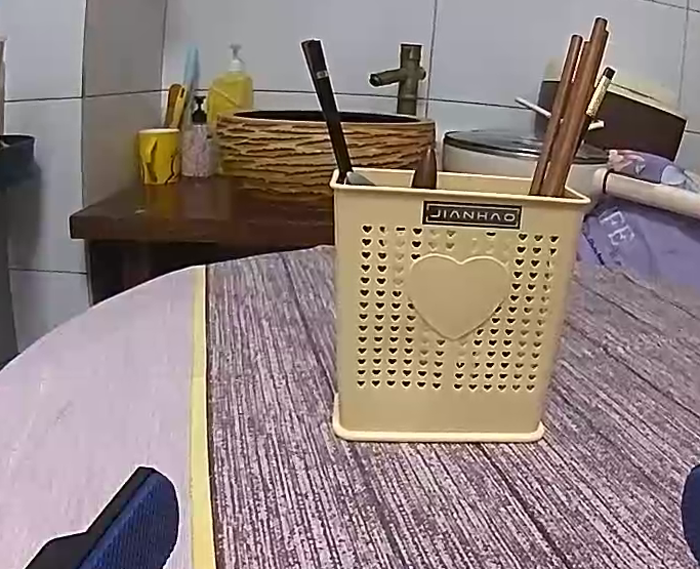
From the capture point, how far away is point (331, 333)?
0.531 meters

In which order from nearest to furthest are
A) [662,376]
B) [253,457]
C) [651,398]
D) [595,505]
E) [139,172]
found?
1. [595,505]
2. [253,457]
3. [651,398]
4. [662,376]
5. [139,172]

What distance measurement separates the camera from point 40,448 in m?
0.344

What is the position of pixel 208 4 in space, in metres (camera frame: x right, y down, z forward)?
(-0.325, -0.610, 1.268)

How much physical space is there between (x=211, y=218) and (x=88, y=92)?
1.057ft

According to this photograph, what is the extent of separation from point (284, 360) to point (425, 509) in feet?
0.650

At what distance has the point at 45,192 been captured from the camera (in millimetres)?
994

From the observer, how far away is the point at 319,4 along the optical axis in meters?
1.265

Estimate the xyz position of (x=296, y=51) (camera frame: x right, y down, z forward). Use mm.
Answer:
(-124, -501, 1297)

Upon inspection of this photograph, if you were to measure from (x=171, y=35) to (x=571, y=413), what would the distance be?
122.4 centimetres

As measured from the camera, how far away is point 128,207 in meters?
0.993

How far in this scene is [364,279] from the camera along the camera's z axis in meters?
0.346

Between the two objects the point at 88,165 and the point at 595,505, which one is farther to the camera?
the point at 88,165

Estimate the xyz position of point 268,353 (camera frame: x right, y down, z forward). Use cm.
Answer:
(-6.5, 5.4, 49.1)

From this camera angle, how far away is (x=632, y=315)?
594mm

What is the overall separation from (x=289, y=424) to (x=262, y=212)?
62.7cm

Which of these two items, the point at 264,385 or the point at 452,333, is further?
the point at 264,385

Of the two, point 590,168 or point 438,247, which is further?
point 590,168

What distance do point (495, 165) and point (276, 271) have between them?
43.0 cm

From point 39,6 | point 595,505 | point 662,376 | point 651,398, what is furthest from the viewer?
point 39,6

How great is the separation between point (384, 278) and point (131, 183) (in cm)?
98.5

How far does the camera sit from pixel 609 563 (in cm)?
26.5

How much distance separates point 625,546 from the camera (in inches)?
10.84
